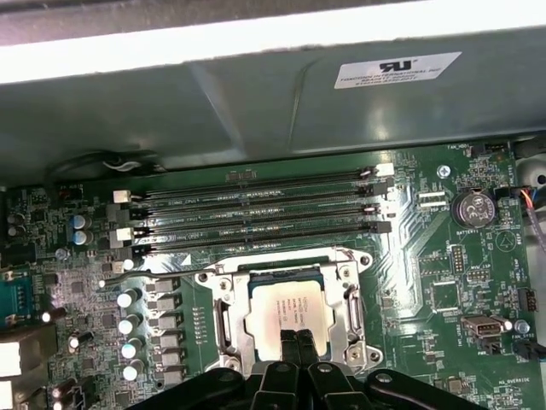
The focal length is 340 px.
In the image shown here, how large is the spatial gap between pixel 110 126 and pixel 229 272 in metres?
0.102

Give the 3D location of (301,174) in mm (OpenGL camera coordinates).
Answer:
(17, 20, -197)

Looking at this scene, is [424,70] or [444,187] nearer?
[424,70]

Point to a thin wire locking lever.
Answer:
(161, 275)

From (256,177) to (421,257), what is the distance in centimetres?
10.7

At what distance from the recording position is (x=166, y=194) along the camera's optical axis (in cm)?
19.6

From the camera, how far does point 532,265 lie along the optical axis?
0.654 feet

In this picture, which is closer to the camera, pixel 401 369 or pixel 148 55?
pixel 148 55

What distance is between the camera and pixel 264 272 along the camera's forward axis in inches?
7.60

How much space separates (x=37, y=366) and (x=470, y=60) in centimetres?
23.7

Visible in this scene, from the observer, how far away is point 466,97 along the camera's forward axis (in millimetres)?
122

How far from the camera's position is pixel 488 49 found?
8.4 cm

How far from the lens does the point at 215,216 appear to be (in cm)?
19.7

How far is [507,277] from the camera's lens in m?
0.196

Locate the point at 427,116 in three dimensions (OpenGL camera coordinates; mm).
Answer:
(67, 40, -143)

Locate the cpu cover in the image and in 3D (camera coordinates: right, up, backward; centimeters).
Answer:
[224,312], at (-2.7, -5.8, -19.1)

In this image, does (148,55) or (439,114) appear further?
(439,114)

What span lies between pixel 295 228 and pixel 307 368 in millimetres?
97

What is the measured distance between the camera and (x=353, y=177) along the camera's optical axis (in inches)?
7.65
